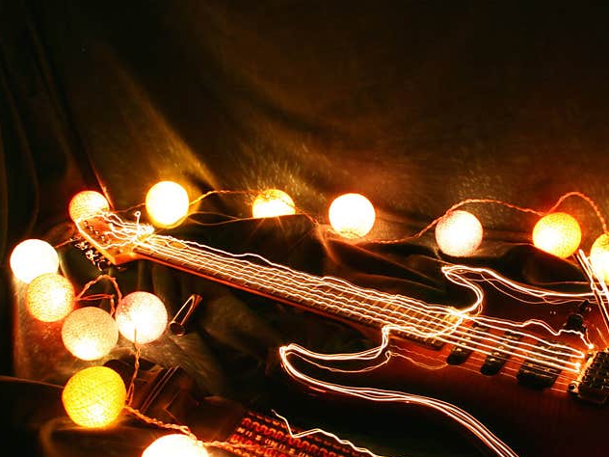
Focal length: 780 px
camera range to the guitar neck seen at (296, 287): 1.13 meters
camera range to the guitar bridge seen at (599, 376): 0.91 meters
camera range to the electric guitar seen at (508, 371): 0.95 meters
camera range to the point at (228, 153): 1.40 meters
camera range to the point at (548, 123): 1.20 meters
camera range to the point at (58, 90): 1.36 meters
